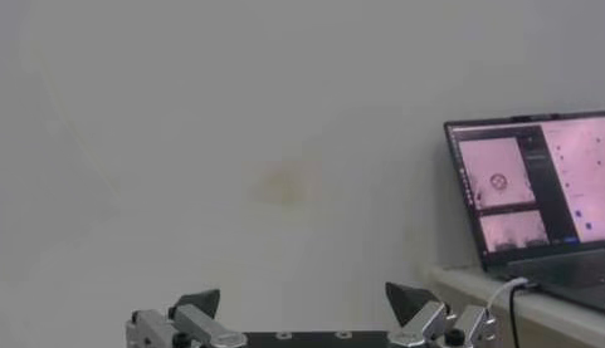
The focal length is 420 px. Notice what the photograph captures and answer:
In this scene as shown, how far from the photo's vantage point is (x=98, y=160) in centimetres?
61.1

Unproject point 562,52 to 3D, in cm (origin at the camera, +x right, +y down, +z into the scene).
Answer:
(47.9, -22.4, 79.3)

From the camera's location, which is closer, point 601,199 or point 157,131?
point 157,131

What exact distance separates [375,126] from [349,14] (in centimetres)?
18.9

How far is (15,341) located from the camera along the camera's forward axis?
575mm

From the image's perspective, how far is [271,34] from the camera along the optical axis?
2.209 ft

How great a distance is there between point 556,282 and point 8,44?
81.2 cm

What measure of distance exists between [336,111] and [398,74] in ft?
0.415

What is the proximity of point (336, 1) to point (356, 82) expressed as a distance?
0.135 metres

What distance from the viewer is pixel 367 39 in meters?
0.708

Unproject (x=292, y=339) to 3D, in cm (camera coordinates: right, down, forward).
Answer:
(-0.4, 6.6, 16.1)

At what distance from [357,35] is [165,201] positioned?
41.3 centimetres

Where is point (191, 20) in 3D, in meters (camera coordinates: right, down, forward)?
(-0.172, -0.237, 0.648)

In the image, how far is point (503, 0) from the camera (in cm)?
76.8

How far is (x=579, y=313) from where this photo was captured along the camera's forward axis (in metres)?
0.438

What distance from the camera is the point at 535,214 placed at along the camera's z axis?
664 millimetres

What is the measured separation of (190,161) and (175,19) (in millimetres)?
219

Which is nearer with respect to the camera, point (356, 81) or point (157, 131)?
point (157, 131)

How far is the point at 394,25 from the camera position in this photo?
720 mm

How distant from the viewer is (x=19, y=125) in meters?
0.590
